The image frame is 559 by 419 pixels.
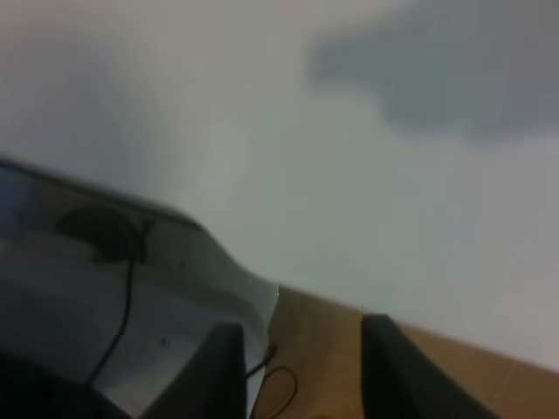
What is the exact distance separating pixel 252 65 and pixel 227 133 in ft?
0.12

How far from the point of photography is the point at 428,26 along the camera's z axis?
252mm

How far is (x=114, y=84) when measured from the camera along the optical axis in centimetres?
27.6

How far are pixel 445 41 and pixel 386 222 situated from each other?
0.307ft

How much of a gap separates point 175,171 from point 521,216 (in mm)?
183

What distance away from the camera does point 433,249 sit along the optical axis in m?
0.28

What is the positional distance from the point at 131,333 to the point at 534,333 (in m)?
0.37

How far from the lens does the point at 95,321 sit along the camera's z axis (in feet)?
1.69

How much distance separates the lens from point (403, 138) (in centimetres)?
26.7

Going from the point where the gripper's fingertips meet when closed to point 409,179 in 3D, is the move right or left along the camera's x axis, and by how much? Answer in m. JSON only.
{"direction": "right", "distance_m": 0.063}

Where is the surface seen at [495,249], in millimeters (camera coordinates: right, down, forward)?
(115, 19, 279)

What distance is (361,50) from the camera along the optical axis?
0.848ft

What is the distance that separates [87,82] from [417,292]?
0.21 meters

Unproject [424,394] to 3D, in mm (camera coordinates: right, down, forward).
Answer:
(23, 28, 83)

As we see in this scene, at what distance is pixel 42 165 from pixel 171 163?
72mm

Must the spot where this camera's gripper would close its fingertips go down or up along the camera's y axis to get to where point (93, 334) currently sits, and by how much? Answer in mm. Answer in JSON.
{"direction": "down", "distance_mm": 87}

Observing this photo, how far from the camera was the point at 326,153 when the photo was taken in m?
0.27

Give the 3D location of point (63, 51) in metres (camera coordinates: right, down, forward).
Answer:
(-0.110, -0.084, 0.274)

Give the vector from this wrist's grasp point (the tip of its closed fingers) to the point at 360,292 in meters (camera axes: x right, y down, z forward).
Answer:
(0.042, 0.014, 0.175)

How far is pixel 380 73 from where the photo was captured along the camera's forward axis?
0.26 meters

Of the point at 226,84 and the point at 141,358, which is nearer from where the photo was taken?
the point at 226,84

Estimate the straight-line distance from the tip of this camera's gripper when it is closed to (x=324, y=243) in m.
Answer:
0.17

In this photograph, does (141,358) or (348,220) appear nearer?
(348,220)

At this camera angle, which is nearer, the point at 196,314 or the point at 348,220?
the point at 348,220

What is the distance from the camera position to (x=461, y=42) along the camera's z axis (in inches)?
9.94
